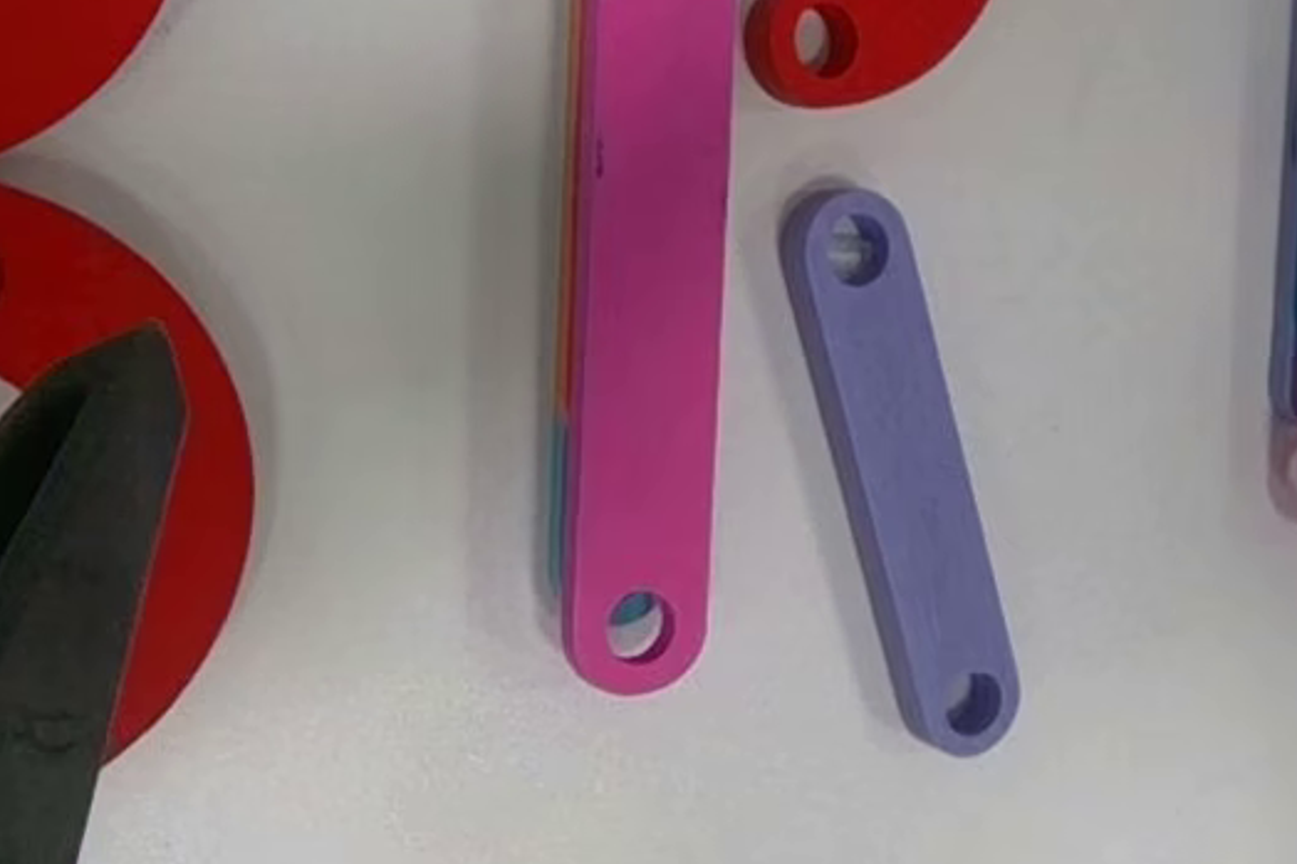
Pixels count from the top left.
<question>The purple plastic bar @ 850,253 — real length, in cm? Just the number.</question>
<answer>8.7</answer>
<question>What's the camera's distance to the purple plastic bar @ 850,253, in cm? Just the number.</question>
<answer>22.8</answer>
